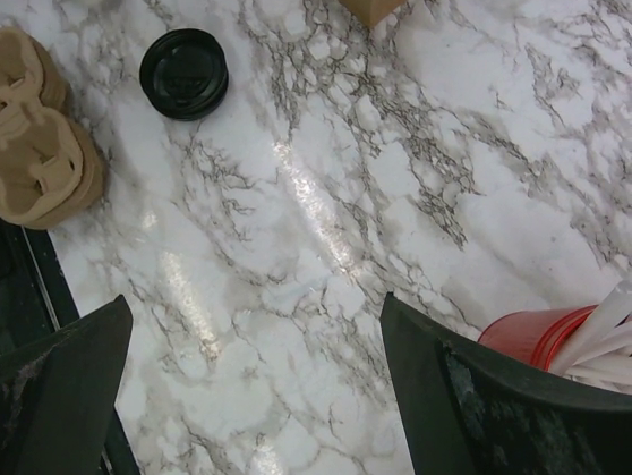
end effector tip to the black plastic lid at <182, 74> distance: 15.5 in.
